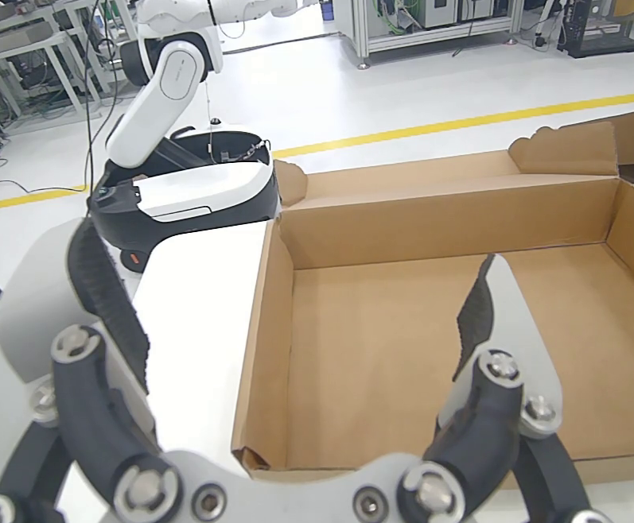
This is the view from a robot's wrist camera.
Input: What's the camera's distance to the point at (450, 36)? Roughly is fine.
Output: Maybe 109in.
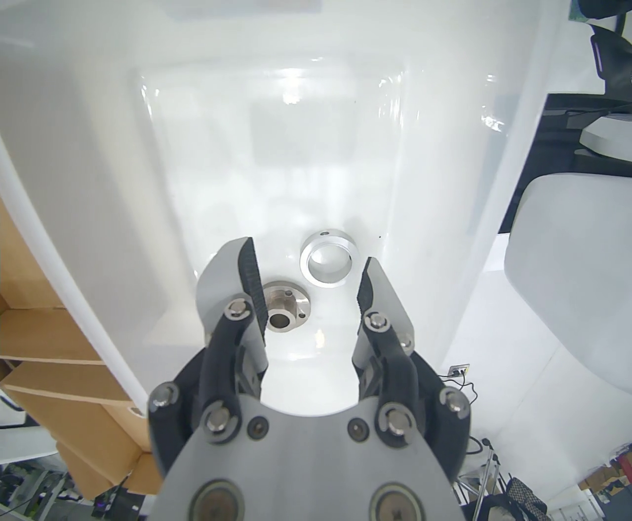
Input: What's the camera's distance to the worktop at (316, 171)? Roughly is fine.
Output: Maybe 7in.
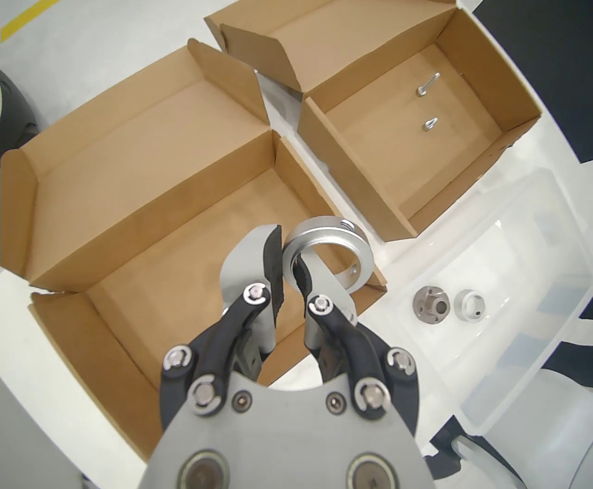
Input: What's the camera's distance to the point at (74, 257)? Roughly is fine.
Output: Maybe 9in.
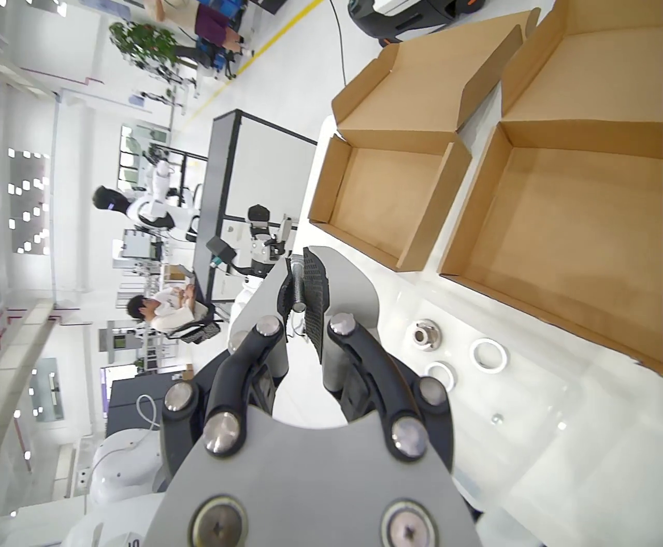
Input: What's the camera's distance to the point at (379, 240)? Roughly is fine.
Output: Maybe 21in.
